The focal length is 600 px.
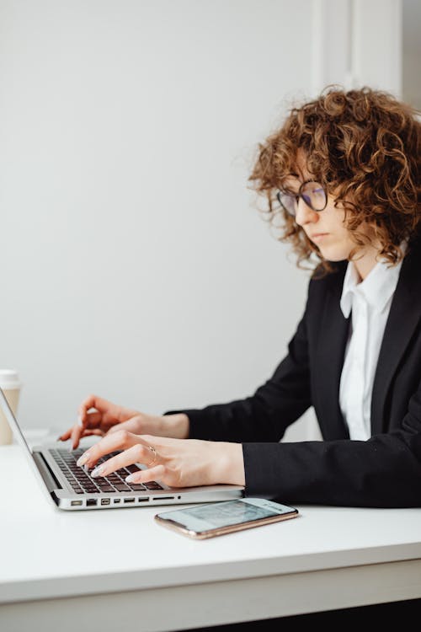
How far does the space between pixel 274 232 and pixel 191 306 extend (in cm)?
39

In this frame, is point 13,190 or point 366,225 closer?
point 366,225

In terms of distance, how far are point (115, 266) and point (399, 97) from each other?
3.98ft

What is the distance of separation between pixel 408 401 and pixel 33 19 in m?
1.46

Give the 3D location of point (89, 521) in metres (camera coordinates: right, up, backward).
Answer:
(-0.14, -0.25, -0.72)

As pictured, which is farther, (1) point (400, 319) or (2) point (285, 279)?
(2) point (285, 279)

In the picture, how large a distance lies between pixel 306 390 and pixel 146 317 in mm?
576

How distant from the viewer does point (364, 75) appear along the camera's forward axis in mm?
2162

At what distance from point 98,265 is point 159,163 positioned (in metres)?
0.37

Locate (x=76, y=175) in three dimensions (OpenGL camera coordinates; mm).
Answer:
(-390, 407, -1752)

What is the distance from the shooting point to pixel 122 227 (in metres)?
1.80

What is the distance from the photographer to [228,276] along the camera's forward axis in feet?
6.36

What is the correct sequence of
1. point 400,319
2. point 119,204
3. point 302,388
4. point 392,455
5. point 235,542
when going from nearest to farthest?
point 235,542 < point 392,455 < point 400,319 < point 302,388 < point 119,204

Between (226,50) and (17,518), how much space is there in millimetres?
1635

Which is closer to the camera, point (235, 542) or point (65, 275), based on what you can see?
point (235, 542)

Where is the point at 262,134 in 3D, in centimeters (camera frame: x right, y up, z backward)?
(17, 59, -197)

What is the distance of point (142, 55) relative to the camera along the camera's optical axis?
71.4 inches

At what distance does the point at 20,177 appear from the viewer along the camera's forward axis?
170cm

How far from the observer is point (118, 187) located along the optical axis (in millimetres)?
1795

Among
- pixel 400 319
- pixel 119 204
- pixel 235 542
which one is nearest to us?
pixel 235 542

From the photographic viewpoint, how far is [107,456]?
1.07 meters

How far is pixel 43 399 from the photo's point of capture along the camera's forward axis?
1.72 meters

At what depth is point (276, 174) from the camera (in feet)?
4.23
